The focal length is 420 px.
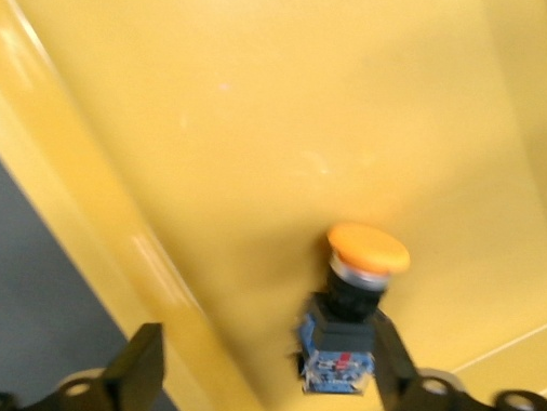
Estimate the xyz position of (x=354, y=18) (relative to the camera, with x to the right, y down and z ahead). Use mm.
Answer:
(36, -82, 181)

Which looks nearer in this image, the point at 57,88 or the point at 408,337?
the point at 57,88

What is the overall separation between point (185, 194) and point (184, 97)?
4.4 centimetres

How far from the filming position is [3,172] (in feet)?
0.630

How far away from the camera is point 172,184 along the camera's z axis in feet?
0.641

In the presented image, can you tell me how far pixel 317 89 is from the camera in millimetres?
188

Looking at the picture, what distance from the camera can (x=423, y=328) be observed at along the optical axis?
0.764 ft

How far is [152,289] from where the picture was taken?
189 millimetres

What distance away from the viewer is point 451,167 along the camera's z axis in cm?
20.6

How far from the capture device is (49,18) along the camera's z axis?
170mm

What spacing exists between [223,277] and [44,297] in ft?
0.292

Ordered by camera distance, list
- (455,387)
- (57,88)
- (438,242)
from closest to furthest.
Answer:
1. (455,387)
2. (57,88)
3. (438,242)

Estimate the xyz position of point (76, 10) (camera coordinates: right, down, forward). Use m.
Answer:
(-0.081, -0.080, 0.171)

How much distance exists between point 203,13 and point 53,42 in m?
0.063

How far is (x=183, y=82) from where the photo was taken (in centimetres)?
18.3

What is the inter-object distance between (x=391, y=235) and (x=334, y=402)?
10.5 cm

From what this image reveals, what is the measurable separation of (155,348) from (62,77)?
0.118 meters

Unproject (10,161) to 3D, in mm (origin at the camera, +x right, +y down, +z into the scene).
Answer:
(-98, -16, 158)

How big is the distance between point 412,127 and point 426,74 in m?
0.025

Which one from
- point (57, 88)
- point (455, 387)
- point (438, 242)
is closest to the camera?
point (455, 387)

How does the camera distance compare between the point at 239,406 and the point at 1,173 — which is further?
the point at 239,406

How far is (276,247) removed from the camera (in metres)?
0.210

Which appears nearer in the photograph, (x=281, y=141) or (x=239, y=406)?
(x=281, y=141)
